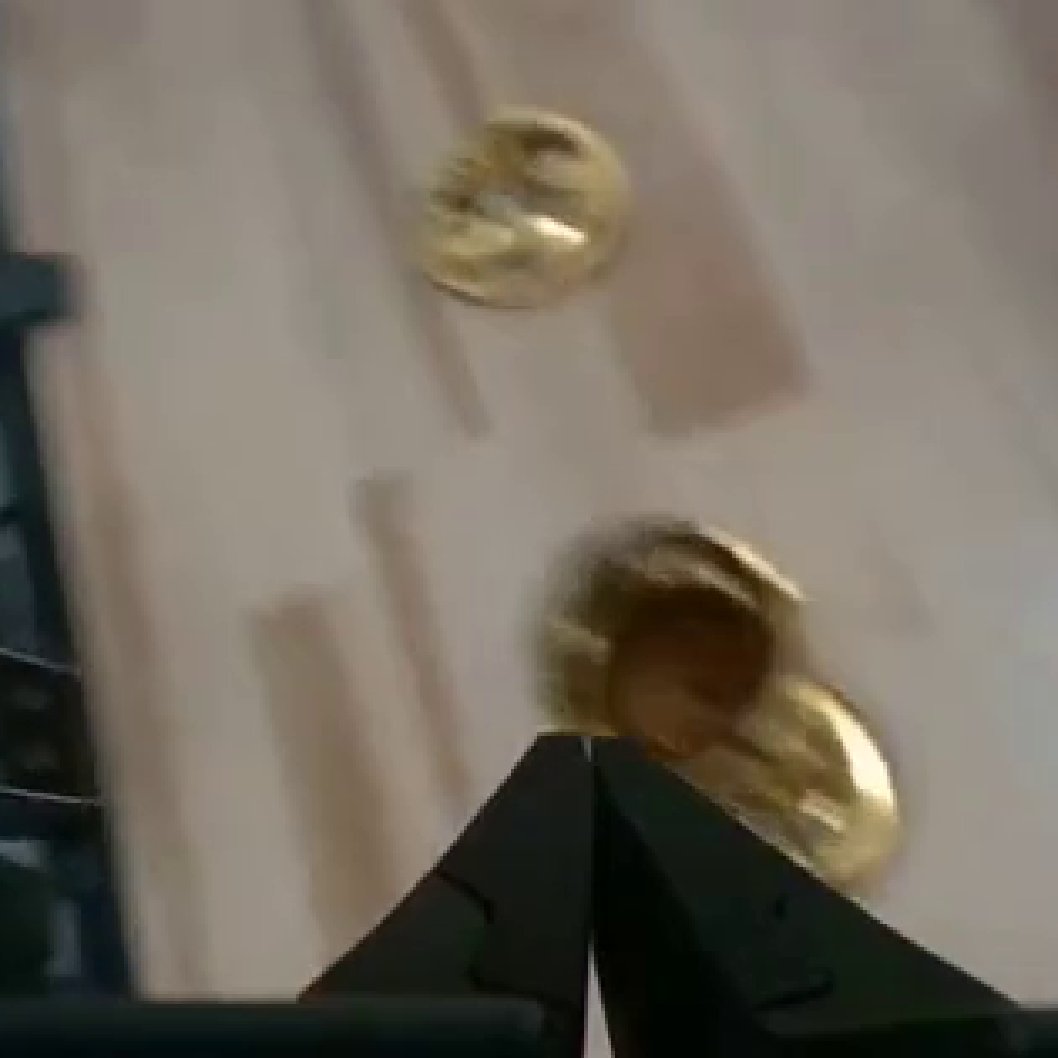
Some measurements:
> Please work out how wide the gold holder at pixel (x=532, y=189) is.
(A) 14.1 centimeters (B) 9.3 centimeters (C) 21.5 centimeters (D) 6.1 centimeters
(D)
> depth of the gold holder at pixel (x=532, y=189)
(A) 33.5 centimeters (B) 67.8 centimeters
(A)
